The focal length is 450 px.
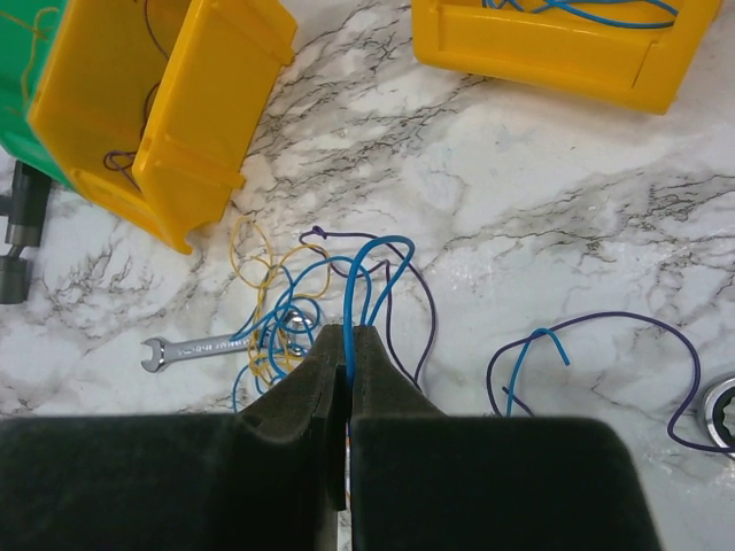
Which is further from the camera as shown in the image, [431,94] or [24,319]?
[24,319]

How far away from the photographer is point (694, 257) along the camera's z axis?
0.632 feet

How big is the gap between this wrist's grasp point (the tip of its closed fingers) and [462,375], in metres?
0.102

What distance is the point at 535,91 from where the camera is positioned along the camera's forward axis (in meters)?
0.229

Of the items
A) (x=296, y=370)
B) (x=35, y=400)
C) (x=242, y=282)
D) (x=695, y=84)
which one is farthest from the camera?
(x=35, y=400)

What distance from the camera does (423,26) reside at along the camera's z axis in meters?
0.215

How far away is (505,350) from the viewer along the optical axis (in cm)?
22.3

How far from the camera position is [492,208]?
233 mm

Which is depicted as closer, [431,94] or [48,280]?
[431,94]

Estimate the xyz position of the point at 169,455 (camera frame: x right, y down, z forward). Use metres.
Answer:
(-0.014, 0.013, 0.032)

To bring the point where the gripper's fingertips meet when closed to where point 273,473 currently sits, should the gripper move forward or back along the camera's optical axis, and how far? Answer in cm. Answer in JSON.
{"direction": "back", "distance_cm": 10.3}

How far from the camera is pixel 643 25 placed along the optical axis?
0.174 meters

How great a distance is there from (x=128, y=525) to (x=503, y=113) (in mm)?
246

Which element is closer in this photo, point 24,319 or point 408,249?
point 408,249

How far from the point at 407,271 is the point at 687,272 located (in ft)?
0.427

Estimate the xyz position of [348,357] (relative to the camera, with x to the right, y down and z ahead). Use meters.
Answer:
(-0.005, 0.020, 0.111)

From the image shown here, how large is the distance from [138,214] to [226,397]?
134 millimetres

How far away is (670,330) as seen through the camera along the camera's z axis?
194 millimetres

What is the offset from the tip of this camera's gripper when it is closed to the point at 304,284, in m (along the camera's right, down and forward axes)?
(-0.034, -0.016, 0.130)

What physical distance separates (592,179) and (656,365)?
8.9 centimetres

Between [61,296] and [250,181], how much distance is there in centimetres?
22.0

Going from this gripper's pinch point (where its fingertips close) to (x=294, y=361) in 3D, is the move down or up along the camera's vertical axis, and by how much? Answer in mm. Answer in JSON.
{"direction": "down", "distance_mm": 31}

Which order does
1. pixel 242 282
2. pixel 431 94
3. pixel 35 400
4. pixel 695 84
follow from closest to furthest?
pixel 695 84
pixel 431 94
pixel 242 282
pixel 35 400

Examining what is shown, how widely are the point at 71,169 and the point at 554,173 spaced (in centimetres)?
31.3

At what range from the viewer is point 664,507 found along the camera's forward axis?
0.618 feet

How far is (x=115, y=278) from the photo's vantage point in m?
0.359

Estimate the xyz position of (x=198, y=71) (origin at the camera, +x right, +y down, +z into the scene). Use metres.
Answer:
(-0.095, -0.113, 0.246)
